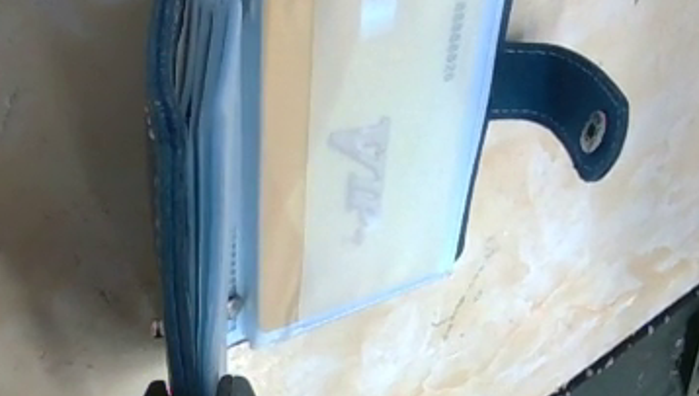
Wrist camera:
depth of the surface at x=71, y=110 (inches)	6.0
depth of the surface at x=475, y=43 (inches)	7.7
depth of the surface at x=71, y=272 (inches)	6.7
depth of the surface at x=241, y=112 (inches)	6.5
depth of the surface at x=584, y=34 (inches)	9.8
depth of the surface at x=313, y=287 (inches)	8.0
